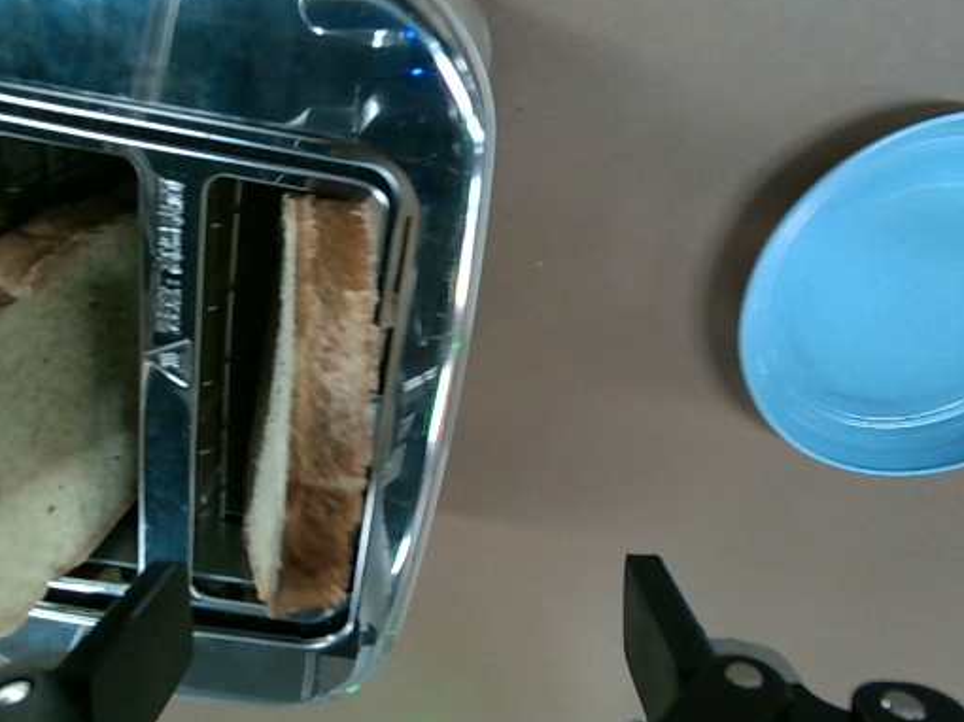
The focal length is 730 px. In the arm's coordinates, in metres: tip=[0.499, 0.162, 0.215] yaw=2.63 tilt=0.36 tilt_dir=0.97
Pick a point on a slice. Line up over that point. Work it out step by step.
Slice: pixel (314, 450)
Going straight down, the gripper lands at: (426, 444)
Offset right in the picture ≈ -0.021 m
Offset up in the picture ≈ 0.026 m
Picture right, in the arm's axes = (cos(yaw), sin(yaw)) = (cos(2.63), sin(2.63)) = (-0.872, 0.490)
Picture up, in the arm's axes = (-sin(yaw), cos(yaw)) = (-0.490, -0.872)
Move = offset right × picture right + offset up × picture up = -0.021 × (-0.872, 0.490) + 0.026 × (-0.490, -0.872) = (0.006, -0.033) m
New position = tip + move = (0.499, 0.162) + (0.006, -0.033) = (0.505, 0.129) m
Length of the move = √(0.006² + (-0.033)²) = 0.034 m
Lined up before moving (within 0.02 m)? 0.034 ≥ 0.02, so no
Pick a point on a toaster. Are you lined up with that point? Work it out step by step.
Toaster: pixel (63, 42)
Going straight down, the gripper lands at: (426, 444)
Offset right in the picture ≈ -0.074 m
Offset up in the picture ≈ 0.110 m
Picture right, in the arm's axes = (cos(yaw), sin(yaw)) = (cos(2.63), sin(2.63)) = (-0.872, 0.490)
Picture up, in the arm's axes = (-sin(yaw), cos(yaw)) = (-0.490, -0.872)
Move = offset right × picture right + offset up × picture up = -0.074 × (-0.872, 0.490) + 0.110 × (-0.490, -0.872) = (0.011, -0.132) m
New position = tip + move = (0.499, 0.162) + (0.011, -0.132) = (0.510, 0.030) m
Length of the move = √(0.011² + (-0.132)²) = 0.132 m
Lined up (within 0.02 m)? 0.132 ≥ 0.02, so no
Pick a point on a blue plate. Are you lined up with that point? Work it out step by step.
Blue plate: pixel (898, 337)
Going straight down, the gripper lands at: (426, 444)
Offset right in the picture ≈ 0.234 m
Offset up in the picture ≈ -0.060 m (measured parallel to the ground, though from here the point appears above the landing spot)
Picture right, in the arm's axes = (cos(yaw), sin(yaw)) = (cos(2.63), sin(2.63)) = (-0.872, 0.490)
Picture up, in the arm's axes = (-sin(yaw), cos(yaw)) = (-0.490, -0.872)
Move = offset right × picture right + offset up × picture up = 0.234 × (-0.872, 0.490) + (-0.060) × (-0.490, -0.872) = (-0.175, 0.167) m
New position = tip + move = (0.499, 0.162) + (-0.175, 0.167) = (0.324, 0.329) m
Length of the move = √((-0.175)² + 0.167²) = 0.242 m
Lined up (within 0.02 m)? 0.242 ≥ 0.02, so no
